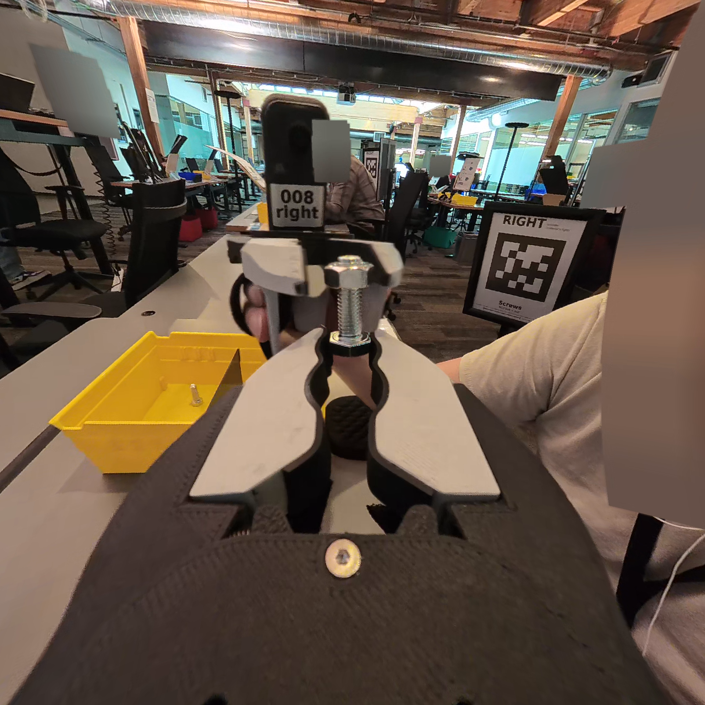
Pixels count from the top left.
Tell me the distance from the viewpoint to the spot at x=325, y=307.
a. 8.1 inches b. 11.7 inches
a.
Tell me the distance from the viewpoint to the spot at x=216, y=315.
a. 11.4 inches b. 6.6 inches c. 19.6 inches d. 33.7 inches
d.
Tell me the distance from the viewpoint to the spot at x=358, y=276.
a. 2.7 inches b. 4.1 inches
b.
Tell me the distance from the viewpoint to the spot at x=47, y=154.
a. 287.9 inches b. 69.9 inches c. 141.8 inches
c.
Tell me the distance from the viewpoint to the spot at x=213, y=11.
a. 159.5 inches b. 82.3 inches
a.
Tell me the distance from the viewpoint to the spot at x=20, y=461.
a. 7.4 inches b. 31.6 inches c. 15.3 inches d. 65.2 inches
c.
